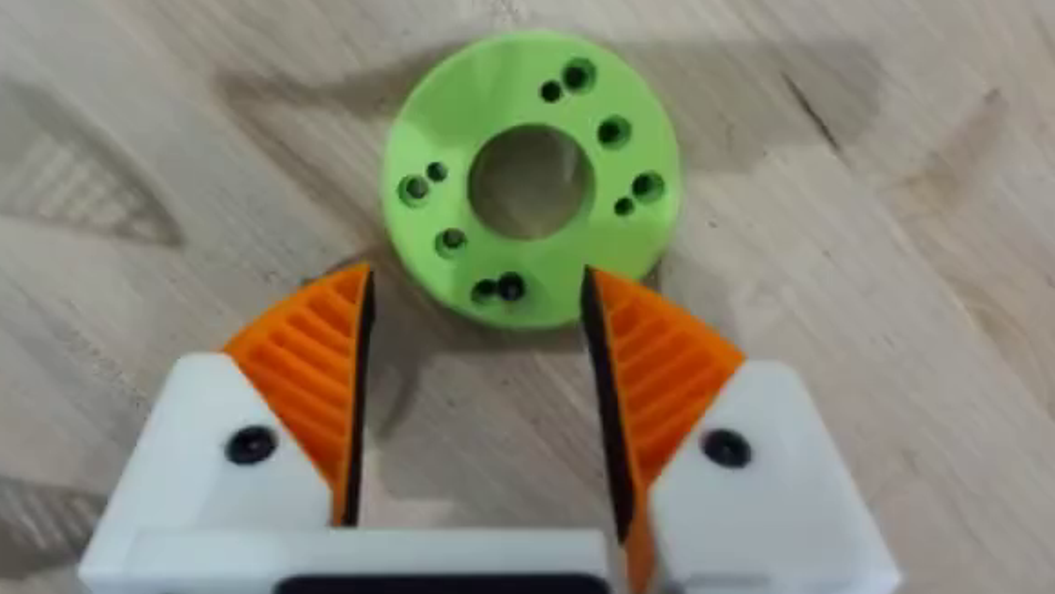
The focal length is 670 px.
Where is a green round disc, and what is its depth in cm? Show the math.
Position in the image: (505, 277)
Edge pixels: (403, 257), (655, 96)
Size in pixels = √((655 - 403)² + (257 - 96)²) = 299 px
Real size ≈ 8.8 cm
Distance from the camera = focal length × real size / size in pixels = 670 × 8.8 / 299 = 19.7 cm
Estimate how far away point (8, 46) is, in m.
0.21
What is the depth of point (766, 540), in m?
0.12
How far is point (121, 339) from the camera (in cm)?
22.7
